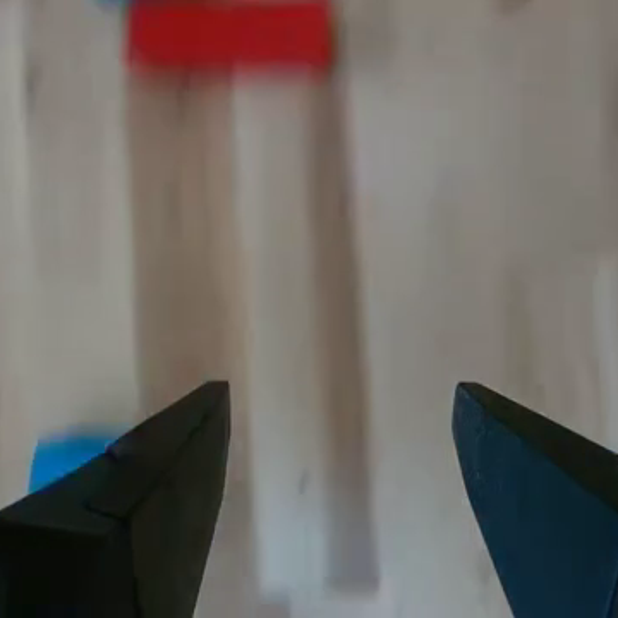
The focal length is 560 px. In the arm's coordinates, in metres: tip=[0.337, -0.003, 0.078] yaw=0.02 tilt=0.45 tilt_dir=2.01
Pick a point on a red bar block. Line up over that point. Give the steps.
Red bar block: at (265, 35)
Spot straight below the gripper: (380, 380)
Offset right in the picture ≈ -0.039 m
Offset up in the picture ≈ 0.125 m
Picture right, in the arm's axes = (cos(yaw), sin(yaw)) = (cos(0.02), sin(0.02)) = (1.000, 0.020)
Picture up, in the arm's axes = (-sin(yaw), cos(yaw)) = (-0.020, 1.000)
Move = offset right × picture right + offset up × picture up = -0.039 × (1.000, 0.020) + 0.125 × (-0.020, 1.000) = (-0.042, 0.124) m
New position = tip + move = (0.337, -0.003) + (-0.042, 0.124) = (0.295, 0.121) m
Length of the move = √((-0.042)² + 0.124²) = 0.131 m
Already lined up (within 0.02 m)? 0.131 ≥ 0.02, so no
